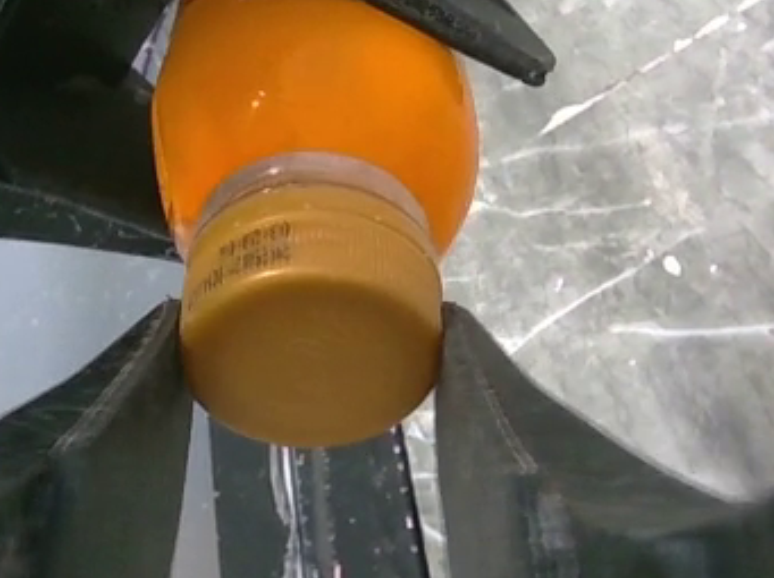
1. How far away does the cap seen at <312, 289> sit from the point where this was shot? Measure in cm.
11.9 cm.
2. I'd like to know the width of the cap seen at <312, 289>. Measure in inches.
1.4 in.
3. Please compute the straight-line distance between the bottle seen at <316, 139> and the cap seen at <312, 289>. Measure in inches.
1.2 in.
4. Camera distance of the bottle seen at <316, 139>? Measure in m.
0.140 m.
